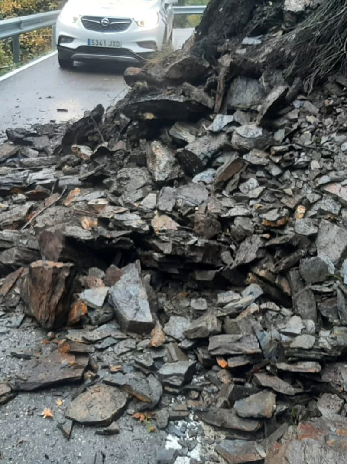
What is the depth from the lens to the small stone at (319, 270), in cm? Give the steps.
Edge pixels: (299, 270), (335, 270)
Actual size parallel to the image plane ≈ 26.7 cm
Size in pixels = 335 − 299 = 36 px
Focal length ≈ 620 px
Distance from the camera = focal length × actual size ÷ size in pixels = 620 × 26.7 ÷ 36 = 459.8 cm
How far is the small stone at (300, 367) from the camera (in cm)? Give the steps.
Edge pixels: (275, 366), (321, 366)
Actual size parallel to the image plane ≈ 28.8 cm
Size in pixels = 321 − 275 = 46 px
Distance from the camera = focal length × actual size ÷ size in pixels = 620 × 28.8 ÷ 46 = 388.2 cm
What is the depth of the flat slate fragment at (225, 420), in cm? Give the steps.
Edge pixels: (196, 413), (262, 425)
Actual size parallel to the image plane ≈ 38.7 cm
Size in pixels = √((262 − 196)² + (425 − 413)²) = 67 px
Distance from the camera = focal length × actual size ÷ size in pixels = 620 × 38.7 ÷ 67 = 358.1 cm
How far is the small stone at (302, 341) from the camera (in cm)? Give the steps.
Edge pixels: (290, 343), (314, 345)
Actual size parallel to the image plane ≈ 15.4 cm
Size in pixels = √((314 − 290)² + (345 − 343)²) = 24 px
Distance from the camera = focal length × actual size ÷ size in pixels = 620 × 15.4 ÷ 24 = 397.8 cm
